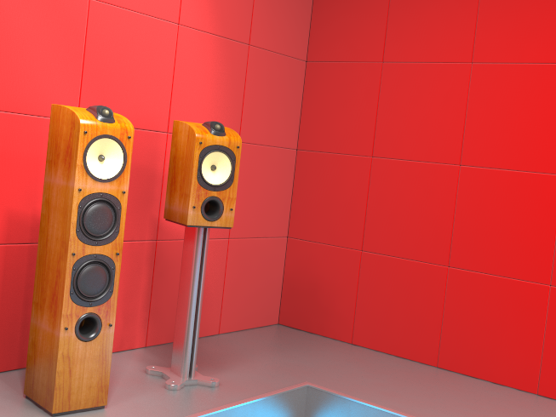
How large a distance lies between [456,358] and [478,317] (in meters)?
0.24

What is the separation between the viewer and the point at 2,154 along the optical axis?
2.84 metres

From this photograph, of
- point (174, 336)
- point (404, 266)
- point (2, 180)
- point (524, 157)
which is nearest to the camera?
point (2, 180)

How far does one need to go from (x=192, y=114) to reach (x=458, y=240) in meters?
1.42

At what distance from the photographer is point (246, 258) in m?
4.03

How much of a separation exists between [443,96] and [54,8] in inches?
73.7

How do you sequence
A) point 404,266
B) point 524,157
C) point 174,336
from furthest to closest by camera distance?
point 404,266
point 524,157
point 174,336

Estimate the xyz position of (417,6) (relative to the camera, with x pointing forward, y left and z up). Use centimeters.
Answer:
(381, -71, 103)

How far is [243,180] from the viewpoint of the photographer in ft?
12.9

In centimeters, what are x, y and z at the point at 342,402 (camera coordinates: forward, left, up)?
(311, -27, -79)

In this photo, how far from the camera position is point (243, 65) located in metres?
3.83

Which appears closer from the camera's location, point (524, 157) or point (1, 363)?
point (1, 363)

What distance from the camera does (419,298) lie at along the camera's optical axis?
149 inches

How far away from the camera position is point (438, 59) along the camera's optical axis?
3.73m

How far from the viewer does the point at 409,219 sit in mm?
3821

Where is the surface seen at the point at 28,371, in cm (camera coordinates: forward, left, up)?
(269, 88, -57)

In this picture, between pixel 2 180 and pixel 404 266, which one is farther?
pixel 404 266

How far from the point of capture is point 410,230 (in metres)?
3.81

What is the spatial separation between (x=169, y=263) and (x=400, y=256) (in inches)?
45.9

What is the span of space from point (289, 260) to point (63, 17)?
6.28 ft

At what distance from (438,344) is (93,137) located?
205 centimetres

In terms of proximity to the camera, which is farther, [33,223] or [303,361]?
[303,361]

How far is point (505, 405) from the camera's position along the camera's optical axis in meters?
3.20
